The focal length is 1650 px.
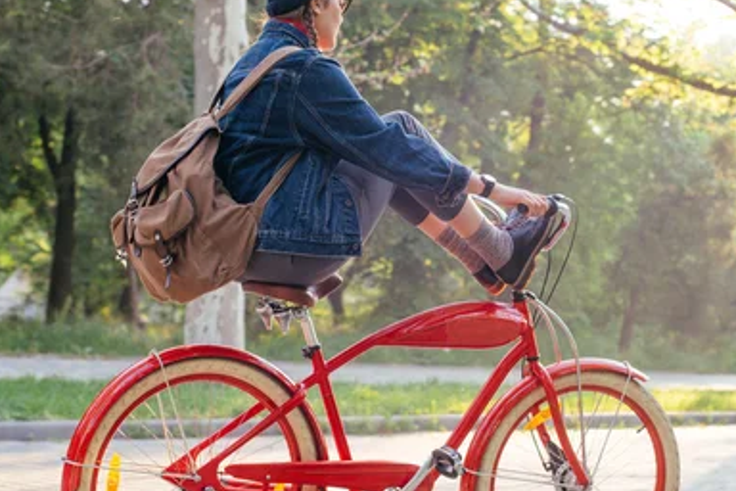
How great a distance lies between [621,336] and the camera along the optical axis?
44588mm

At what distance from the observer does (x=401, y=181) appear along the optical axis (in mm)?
4612

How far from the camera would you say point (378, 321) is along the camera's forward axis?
33.0m

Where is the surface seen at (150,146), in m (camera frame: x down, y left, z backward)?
(-1.68, 3.69, -28.18)

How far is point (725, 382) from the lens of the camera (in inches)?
1093

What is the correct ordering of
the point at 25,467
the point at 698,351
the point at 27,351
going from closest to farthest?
the point at 25,467 < the point at 27,351 < the point at 698,351

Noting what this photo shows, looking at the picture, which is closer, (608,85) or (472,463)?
(472,463)

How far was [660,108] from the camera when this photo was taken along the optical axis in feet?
122

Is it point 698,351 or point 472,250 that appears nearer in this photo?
point 472,250

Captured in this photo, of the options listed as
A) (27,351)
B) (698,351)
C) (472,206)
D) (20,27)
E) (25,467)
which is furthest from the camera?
(698,351)

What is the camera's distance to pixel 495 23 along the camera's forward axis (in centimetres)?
2967

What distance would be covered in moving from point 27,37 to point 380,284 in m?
9.27

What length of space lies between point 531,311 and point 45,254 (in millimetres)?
43711

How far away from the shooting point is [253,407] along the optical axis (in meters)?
4.85

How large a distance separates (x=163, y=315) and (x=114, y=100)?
2041cm

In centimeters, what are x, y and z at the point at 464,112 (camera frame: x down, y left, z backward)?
(-261, -189, -3218)

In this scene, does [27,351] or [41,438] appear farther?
[27,351]

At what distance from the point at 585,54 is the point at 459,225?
28.4m

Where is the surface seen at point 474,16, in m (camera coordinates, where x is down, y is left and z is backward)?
(-3.54, -1.64, -25.36)

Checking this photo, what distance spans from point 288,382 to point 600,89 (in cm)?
2934

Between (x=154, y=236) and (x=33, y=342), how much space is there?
64.1 feet

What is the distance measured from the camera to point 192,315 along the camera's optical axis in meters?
15.7

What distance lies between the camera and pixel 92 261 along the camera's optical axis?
39.5 metres
